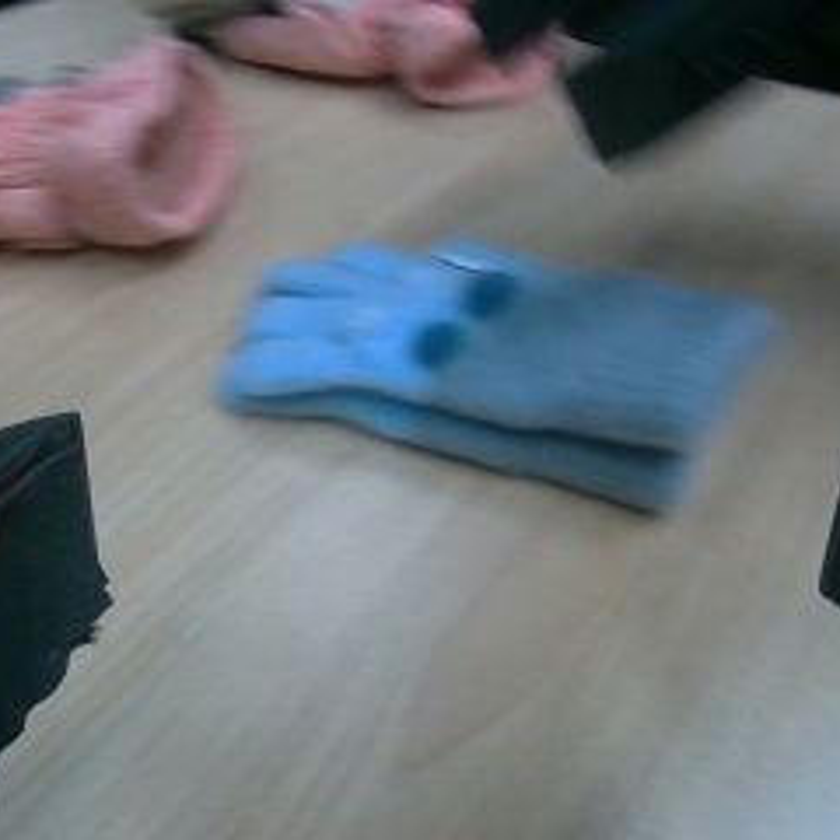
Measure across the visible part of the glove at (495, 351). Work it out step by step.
Real size ≈ 5.6 cm
Edges: (469, 458), (519, 258)
Size in the image = √((519 − 469)² + (458 − 258)²) = 206 px
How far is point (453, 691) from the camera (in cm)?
15.1
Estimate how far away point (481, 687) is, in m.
0.151
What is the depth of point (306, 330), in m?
0.210
